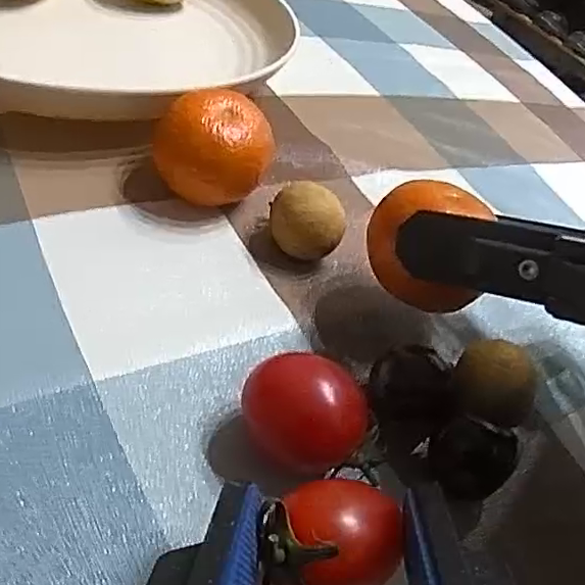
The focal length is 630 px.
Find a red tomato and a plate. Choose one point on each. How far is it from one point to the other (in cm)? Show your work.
Red tomato: pixel (304, 407), depth ~ 14.2 cm
Plate: pixel (78, 52), depth ~ 24.5 cm
Offset across the image ~ 17.9 cm
Depth offset = 24.5 - 14.2 = 10.3 cm
Total distance = sqrt(offset across the image**2 + depth offset**2) = sqrt(17.9**2 + 10.3**2) = 20.7 cm
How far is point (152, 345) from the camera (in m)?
0.168
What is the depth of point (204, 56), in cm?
27.5
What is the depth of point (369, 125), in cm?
29.0
